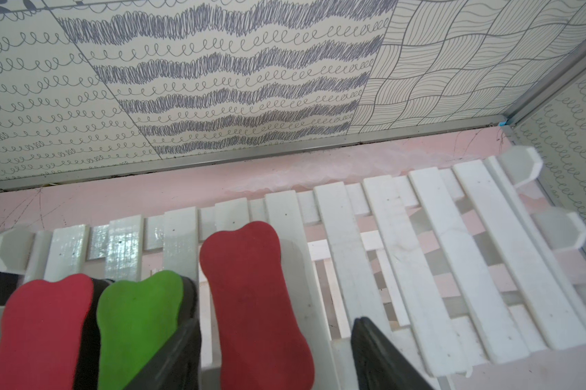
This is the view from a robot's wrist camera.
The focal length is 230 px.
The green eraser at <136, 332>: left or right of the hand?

left

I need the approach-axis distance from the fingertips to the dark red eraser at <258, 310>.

6 mm

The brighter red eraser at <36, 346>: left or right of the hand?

left

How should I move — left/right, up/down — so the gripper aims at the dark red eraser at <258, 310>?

8 mm left and 4 mm up

